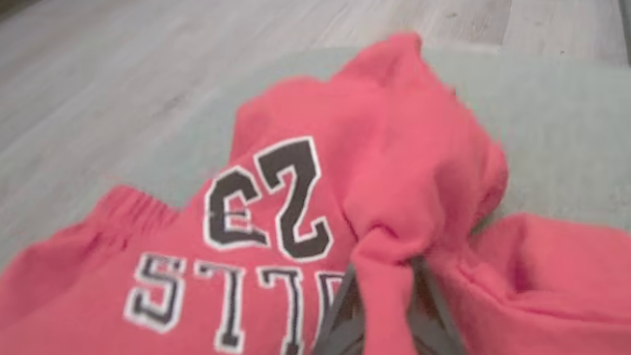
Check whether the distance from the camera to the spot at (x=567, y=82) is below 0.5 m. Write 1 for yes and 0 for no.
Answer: 1
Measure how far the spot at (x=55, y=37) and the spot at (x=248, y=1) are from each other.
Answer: 0.56 m
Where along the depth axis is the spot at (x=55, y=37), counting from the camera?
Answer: 1.40 m
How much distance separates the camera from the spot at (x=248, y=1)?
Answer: 1.46 m
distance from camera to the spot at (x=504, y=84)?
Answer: 0.26 m
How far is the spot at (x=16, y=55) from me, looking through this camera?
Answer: 1.33 m
